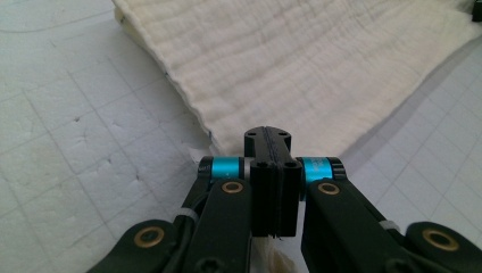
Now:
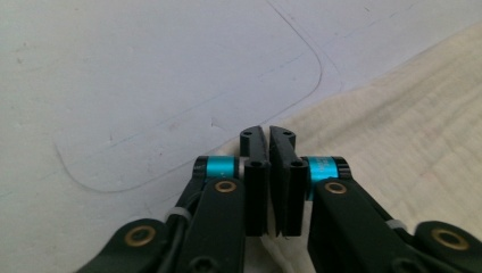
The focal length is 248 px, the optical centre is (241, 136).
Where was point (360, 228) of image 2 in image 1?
on the gripper
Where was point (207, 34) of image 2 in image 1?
out of view
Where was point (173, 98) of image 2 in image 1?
out of view
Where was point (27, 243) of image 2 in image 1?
out of view
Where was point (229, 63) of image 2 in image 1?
out of view
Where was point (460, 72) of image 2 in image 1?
out of view
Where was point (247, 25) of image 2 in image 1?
out of view
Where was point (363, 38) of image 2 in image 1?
out of view
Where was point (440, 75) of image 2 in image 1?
out of view
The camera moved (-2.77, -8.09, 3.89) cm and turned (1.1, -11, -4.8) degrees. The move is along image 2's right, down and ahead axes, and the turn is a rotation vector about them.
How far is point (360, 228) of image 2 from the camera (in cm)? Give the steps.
Match in image 1: it moves with the camera, so can't triangulate
Estimated depth ≈ 5.6 cm
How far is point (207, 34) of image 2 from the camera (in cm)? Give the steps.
Match in image 1: out of view, so can't triangulate
Estimated depth ≈ 14.8 cm
